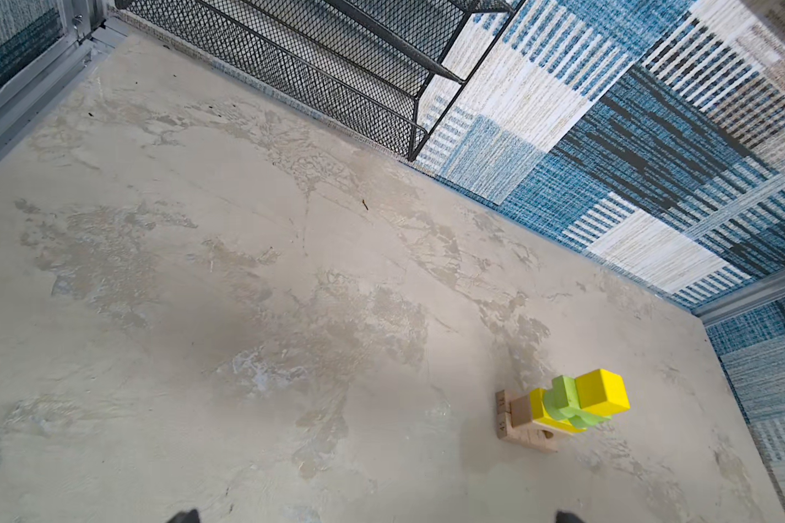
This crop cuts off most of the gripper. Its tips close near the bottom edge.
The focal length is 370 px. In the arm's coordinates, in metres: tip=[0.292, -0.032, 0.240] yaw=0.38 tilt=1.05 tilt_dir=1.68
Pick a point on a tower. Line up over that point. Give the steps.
Tower: at (564, 407)
Spot straight below the gripper: (240, 515)
Offset right in the image ~ 0.275 m
Offset up in the image ~ 0.082 m
Image right, in the arm's axes = (cos(yaw), sin(yaw)) = (cos(0.38), sin(0.38)) = (0.929, 0.371)
Image up, in the arm's axes = (-sin(yaw), cos(yaw)) = (-0.371, 0.929)
Move = offset right * image right + offset up * image up = 0.275 * (0.929, 0.371) + 0.082 * (-0.371, 0.929) = (0.225, 0.178) m
New position = tip + move = (0.292, -0.032) + (0.225, 0.178) = (0.517, 0.146) m
Length of the move = sqrt(0.225**2 + 0.178**2) = 0.287 m
Lined up before moving (within 0.02 m)? 0.287 >= 0.02, so no
